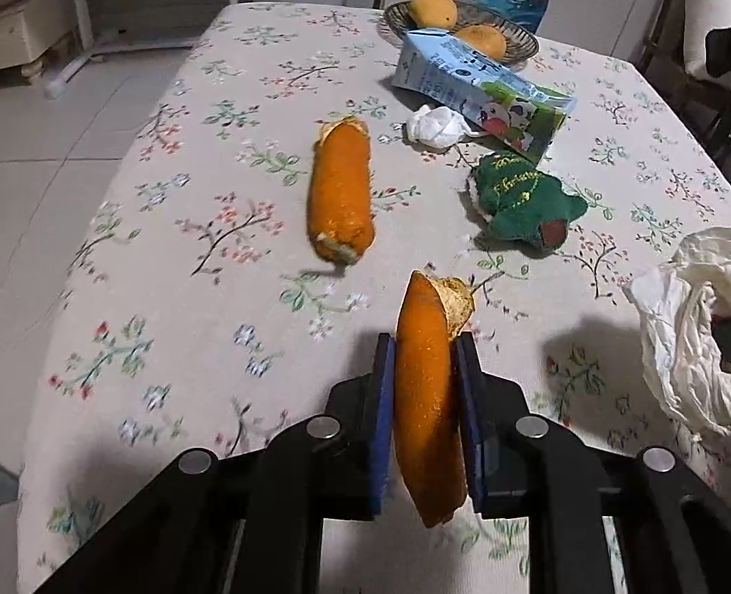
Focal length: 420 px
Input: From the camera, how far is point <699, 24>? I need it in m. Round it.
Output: I'd estimate 0.71m.
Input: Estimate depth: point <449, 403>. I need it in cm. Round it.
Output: The camera is 10cm from point <449, 403>.
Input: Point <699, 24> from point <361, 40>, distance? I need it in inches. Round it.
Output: Just about 45in.
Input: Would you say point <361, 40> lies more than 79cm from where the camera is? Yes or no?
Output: No
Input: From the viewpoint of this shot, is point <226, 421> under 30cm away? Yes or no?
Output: Yes
